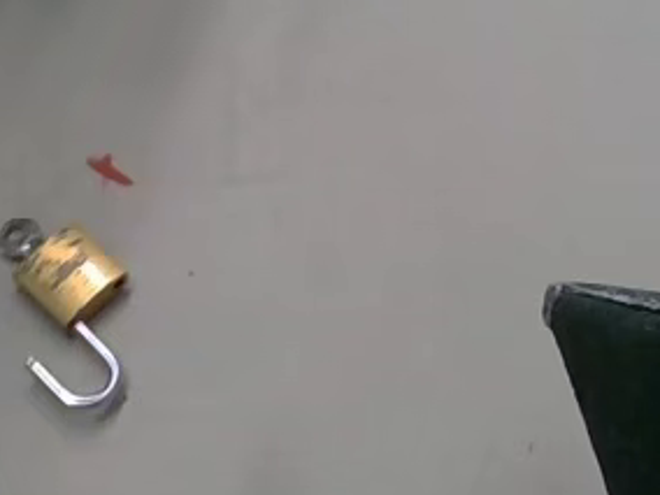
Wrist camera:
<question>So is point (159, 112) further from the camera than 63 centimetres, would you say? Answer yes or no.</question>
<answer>no</answer>
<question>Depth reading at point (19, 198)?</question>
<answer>roughly 25.5 centimetres</answer>
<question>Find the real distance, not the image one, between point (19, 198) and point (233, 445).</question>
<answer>roughly 9.4 centimetres</answer>
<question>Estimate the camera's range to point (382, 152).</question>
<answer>roughly 27.9 centimetres</answer>
